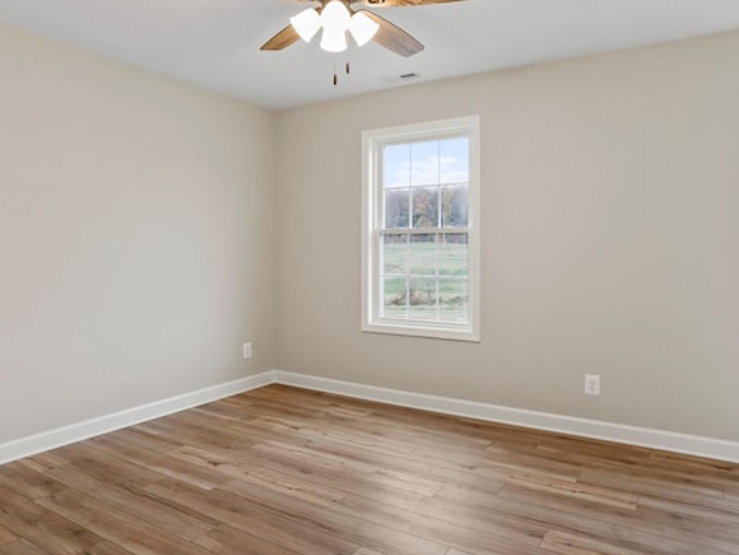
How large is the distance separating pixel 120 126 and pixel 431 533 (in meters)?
3.31

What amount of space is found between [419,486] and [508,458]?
0.68 meters

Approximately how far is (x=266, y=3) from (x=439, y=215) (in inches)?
81.4

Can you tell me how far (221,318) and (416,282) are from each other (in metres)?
1.72

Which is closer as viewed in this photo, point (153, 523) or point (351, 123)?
point (153, 523)

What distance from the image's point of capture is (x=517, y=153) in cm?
371

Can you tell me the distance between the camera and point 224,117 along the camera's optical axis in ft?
14.5

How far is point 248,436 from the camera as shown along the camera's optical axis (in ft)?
11.7

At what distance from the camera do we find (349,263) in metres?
4.55

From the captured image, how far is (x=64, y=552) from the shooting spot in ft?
7.15

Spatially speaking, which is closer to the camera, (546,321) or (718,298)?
(718,298)

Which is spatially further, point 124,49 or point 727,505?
point 124,49

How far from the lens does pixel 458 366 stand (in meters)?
4.01

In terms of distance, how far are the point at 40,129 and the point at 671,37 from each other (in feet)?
13.0

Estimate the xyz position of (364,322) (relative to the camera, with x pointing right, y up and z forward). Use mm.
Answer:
(-37, -392, 4464)

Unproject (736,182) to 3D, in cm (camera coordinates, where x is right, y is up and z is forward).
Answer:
(220, 57, 303)

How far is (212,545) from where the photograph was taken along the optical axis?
2.24 meters

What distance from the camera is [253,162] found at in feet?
15.5

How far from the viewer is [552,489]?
8.96ft

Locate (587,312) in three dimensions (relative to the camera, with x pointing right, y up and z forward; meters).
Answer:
(1.50, -0.24, 3.51)

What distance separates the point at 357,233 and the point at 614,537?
9.68 feet

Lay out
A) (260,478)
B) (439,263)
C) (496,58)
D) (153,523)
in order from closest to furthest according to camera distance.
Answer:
(153,523) → (260,478) → (496,58) → (439,263)

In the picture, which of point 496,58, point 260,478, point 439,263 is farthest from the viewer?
point 439,263
